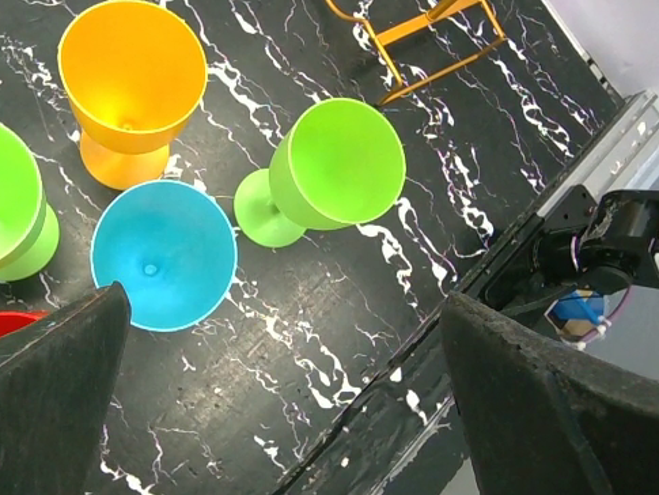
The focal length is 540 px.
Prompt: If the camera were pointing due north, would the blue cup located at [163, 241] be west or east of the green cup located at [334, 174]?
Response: West.

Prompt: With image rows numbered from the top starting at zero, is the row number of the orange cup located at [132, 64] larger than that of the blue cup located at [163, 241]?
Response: No.

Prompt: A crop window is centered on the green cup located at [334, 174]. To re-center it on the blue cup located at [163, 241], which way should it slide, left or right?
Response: Left.

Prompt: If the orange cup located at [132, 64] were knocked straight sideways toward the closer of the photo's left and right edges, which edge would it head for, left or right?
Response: Left.

